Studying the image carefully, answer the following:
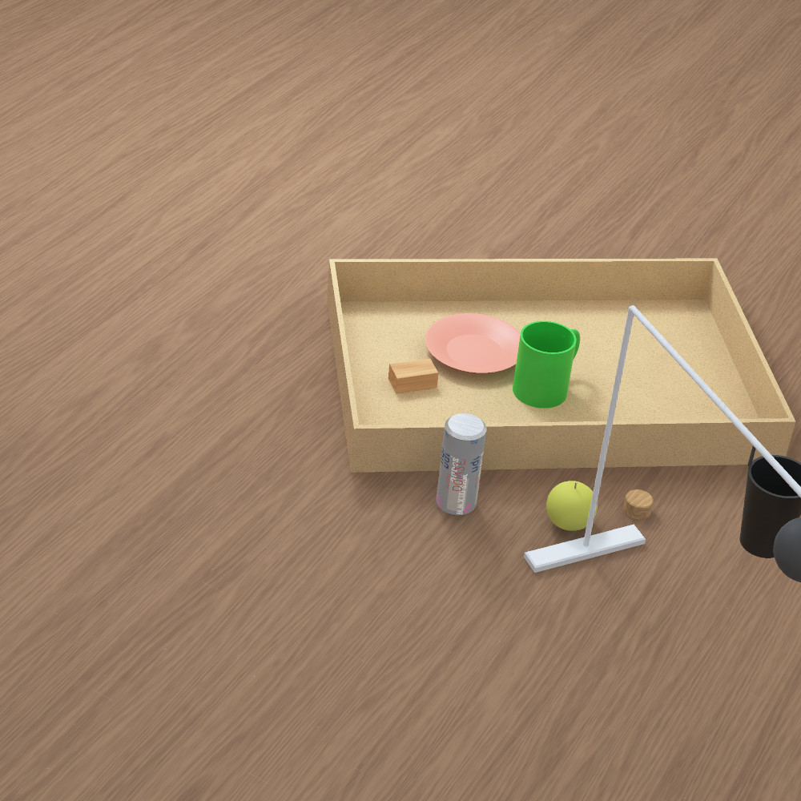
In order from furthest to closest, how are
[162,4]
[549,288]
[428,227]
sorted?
[162,4] → [428,227] → [549,288]

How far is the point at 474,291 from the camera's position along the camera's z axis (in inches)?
98.07

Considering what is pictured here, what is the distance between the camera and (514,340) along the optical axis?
7.885ft

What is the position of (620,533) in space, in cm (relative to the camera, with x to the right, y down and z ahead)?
(28.2, 17.1, 209.4)

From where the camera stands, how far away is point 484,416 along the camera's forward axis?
7.475ft

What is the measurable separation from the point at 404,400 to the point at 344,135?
0.76 metres

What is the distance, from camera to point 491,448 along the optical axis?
217.0 cm

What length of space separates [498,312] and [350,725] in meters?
0.85

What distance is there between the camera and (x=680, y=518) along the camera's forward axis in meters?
2.14

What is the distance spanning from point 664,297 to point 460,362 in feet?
1.25

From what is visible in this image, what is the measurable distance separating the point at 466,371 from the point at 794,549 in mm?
807

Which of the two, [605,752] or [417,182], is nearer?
[605,752]

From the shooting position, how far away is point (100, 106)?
290.6cm

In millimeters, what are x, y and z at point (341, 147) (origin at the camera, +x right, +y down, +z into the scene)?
(-103, -442, 2851)

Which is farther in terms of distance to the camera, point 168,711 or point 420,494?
point 420,494

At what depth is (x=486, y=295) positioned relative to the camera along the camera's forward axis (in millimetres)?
2499

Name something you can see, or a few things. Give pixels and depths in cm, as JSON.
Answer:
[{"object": "mug", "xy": [545, 364], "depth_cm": 225.6}, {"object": "cylinder", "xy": [637, 504], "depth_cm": 212.5}]

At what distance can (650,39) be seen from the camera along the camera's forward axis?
328.8 centimetres
